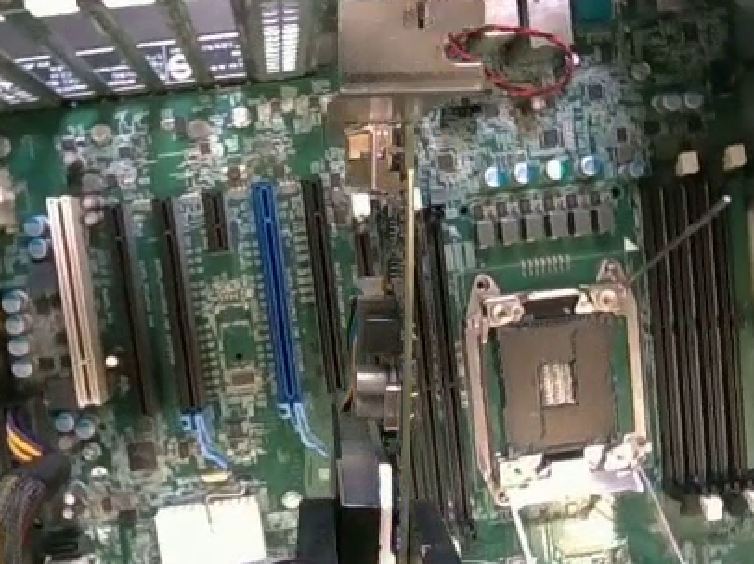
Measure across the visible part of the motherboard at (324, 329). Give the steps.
Physical size ≈ 31.8 cm
Opposite edges: (7, 349), (750, 303)
Size in the image = sqrt((750 - 7)^2 + (349 - 303)^2) = 744 px
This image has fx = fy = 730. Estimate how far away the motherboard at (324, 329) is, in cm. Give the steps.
Depth = focal length * physical size / size in the image = 730 * 31.8 / 744 = 31.2 cm
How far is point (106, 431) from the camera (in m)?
0.311
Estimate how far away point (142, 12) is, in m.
0.206
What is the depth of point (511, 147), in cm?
30.7
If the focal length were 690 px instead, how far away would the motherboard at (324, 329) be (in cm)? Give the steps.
Depth = focal length * physical size / size in the image = 690 * 31.8 / 744 = 29.5 cm
